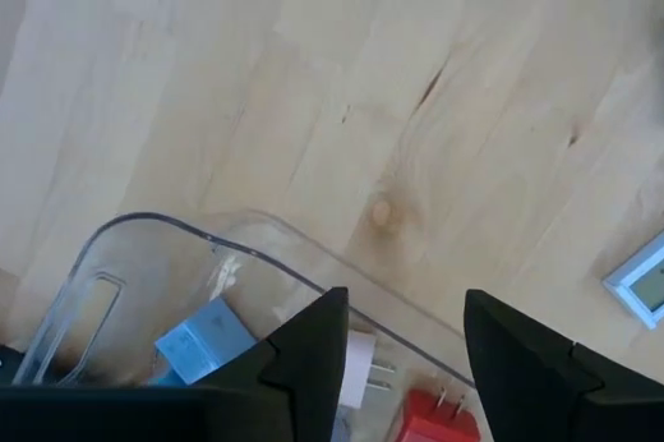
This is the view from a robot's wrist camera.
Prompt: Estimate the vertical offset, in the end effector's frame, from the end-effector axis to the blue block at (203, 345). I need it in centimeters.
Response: Down 7.8 cm.

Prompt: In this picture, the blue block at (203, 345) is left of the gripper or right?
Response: Left.

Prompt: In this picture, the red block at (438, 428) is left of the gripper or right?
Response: Right.

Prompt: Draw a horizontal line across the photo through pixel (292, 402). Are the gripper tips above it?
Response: Yes.

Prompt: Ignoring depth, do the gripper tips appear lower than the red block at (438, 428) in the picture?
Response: No.

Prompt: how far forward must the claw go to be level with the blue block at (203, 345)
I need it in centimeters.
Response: 9.4 cm.

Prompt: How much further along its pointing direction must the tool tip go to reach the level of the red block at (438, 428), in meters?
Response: 0.093 m.

